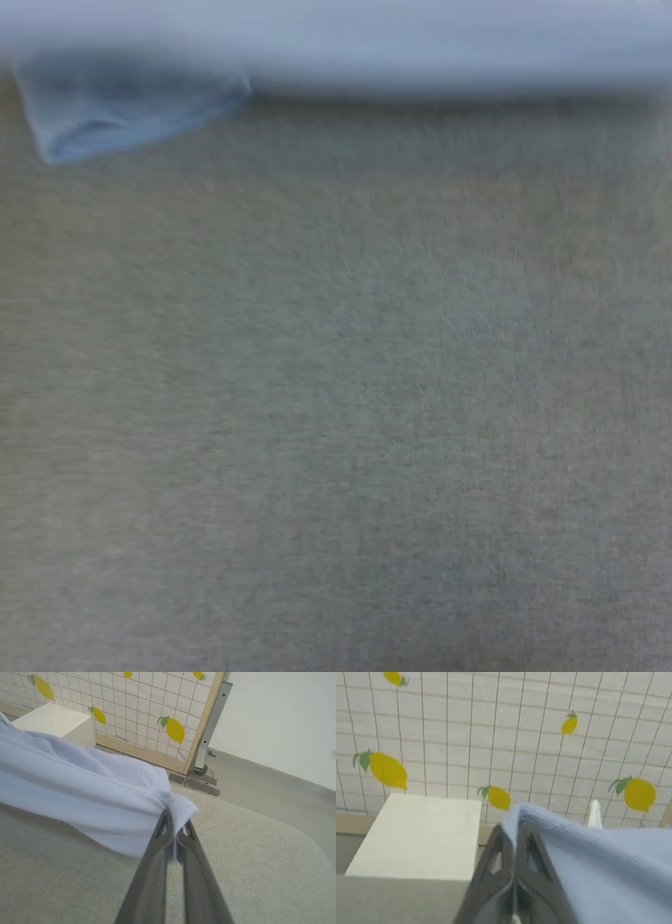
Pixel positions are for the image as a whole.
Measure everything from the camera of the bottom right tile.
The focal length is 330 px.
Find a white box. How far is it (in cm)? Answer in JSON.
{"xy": [417, 837], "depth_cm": 62.6}
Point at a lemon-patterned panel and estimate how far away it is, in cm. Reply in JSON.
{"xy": [477, 681], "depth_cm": 59.4}
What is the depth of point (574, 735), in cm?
64.9
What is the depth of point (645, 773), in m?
0.695
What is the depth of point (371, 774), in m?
0.702
